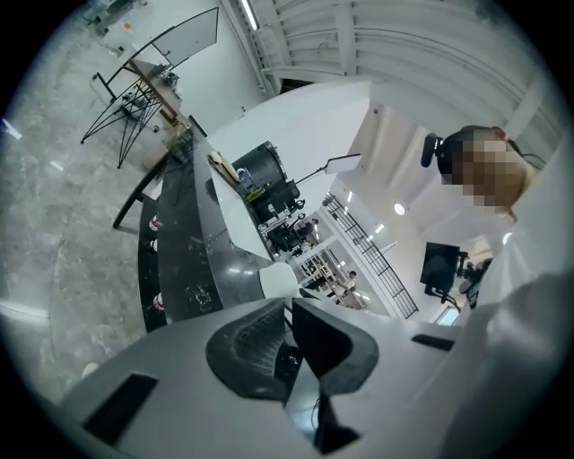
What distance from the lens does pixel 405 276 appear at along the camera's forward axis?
5.108 meters

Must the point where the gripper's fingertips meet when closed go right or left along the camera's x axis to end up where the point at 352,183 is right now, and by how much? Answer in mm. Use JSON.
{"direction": "right", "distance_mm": 3551}

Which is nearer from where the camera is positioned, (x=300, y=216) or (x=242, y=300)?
(x=242, y=300)

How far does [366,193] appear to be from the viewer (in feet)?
21.931

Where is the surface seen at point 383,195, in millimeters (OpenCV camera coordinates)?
(4924, -1814, 6198)

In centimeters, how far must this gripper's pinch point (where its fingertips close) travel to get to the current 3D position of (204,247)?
17.8

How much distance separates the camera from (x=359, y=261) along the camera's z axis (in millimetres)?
5607

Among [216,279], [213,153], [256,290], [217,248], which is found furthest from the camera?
[213,153]

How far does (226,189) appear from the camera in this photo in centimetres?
57.0

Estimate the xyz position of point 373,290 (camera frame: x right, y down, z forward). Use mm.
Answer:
(3737, 2690, 5205)

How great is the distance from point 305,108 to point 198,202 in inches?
58.68

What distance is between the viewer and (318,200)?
449.4cm

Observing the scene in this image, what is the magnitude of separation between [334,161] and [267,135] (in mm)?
773

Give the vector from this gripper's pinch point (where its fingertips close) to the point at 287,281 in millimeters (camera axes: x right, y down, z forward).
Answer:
(-14, 69, 202)

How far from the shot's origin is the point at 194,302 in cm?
17.2

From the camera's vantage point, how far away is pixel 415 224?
17.395ft

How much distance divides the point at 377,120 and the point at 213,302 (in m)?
6.841

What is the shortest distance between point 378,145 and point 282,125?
6.003m

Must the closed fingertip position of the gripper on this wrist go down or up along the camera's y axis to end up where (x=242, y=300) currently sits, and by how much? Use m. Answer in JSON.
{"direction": "down", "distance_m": 0.070}

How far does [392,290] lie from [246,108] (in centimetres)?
914.3

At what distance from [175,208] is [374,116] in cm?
679.7

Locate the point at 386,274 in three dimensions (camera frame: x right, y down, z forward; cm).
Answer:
(440.1, 205.2, 527.3)

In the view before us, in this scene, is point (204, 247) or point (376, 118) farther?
point (376, 118)

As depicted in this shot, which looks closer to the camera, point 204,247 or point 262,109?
point 204,247

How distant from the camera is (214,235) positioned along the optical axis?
0.823 feet

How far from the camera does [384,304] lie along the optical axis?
479.5 cm

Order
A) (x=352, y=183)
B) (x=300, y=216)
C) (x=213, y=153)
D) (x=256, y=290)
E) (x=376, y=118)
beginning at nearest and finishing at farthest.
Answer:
1. (x=256, y=290)
2. (x=213, y=153)
3. (x=300, y=216)
4. (x=376, y=118)
5. (x=352, y=183)
